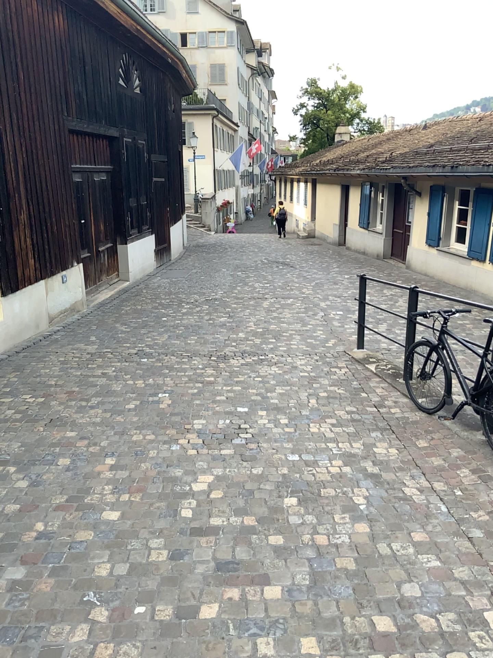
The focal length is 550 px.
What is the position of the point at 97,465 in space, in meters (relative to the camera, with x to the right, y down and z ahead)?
(-1.01, 0.97, 3.72)

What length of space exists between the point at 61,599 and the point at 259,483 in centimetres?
141

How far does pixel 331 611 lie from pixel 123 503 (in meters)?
1.42

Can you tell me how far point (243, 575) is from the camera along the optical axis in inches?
101

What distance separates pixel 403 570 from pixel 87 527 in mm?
1658

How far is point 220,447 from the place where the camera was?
4.02 metres

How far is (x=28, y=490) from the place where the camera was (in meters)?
3.38

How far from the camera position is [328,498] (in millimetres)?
3285

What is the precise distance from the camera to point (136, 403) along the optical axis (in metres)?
4.91

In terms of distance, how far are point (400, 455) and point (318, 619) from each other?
1.81 meters

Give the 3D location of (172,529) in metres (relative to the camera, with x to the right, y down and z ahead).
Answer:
(-0.40, 1.12, 2.96)

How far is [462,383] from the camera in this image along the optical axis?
464 centimetres

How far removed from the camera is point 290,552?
2752mm

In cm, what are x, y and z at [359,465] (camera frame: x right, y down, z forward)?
(78, 98, 373)

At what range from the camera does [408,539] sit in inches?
112

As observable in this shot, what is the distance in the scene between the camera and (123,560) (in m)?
2.69
